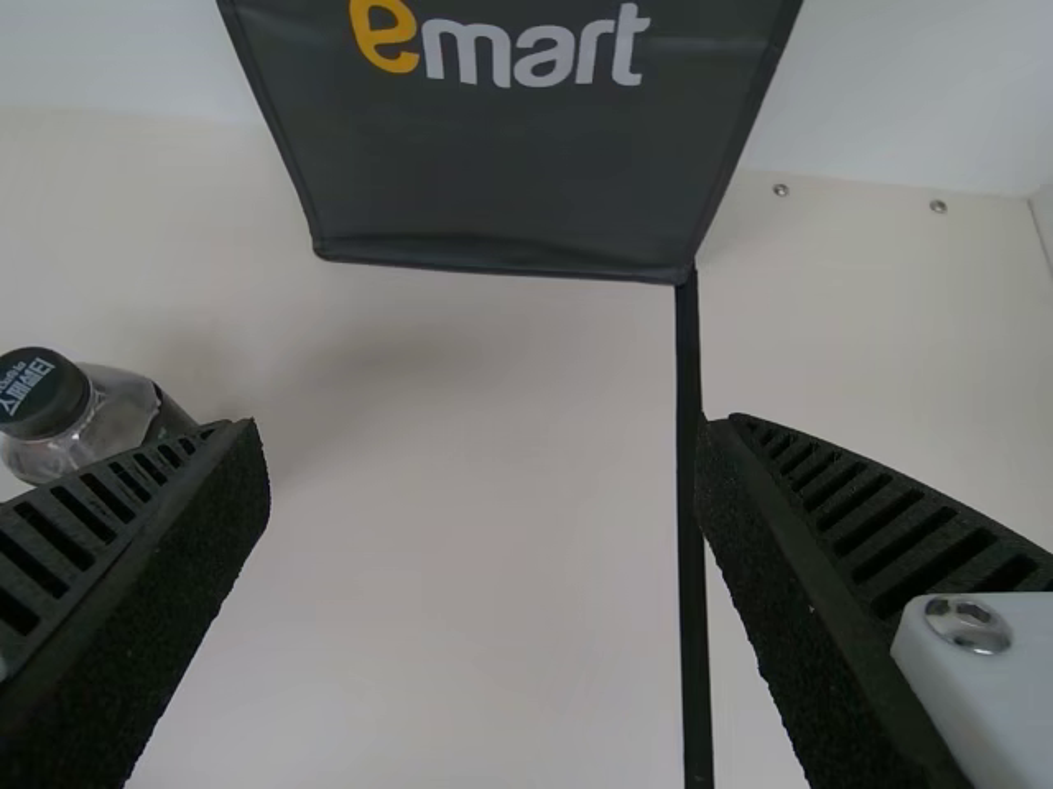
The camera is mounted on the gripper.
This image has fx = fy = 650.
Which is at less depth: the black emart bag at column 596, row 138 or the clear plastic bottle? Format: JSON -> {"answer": "clear plastic bottle"}
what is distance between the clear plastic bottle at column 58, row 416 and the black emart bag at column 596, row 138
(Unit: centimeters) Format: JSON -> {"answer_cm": 30.9}
